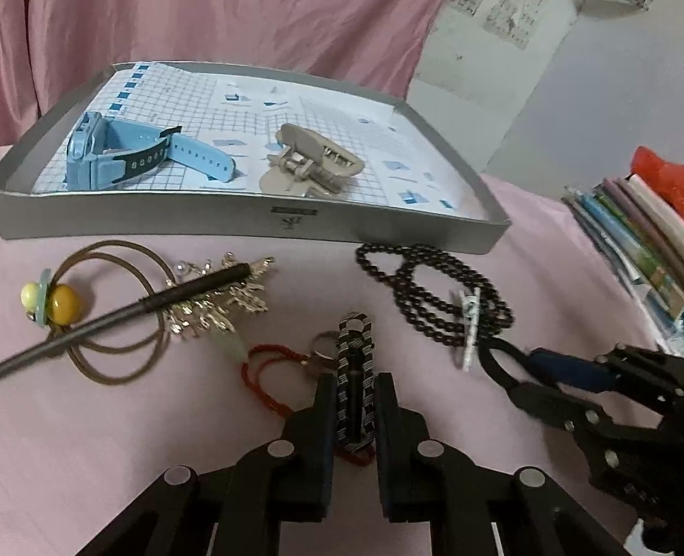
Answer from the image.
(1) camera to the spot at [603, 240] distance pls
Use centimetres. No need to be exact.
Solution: 38
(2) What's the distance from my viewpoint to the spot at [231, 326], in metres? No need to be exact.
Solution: 0.13
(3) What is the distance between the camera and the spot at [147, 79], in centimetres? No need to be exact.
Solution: 24
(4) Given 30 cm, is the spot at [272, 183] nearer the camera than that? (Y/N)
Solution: Y
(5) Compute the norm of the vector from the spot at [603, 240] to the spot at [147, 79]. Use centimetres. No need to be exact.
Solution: 60
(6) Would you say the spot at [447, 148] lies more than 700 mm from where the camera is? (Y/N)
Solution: N
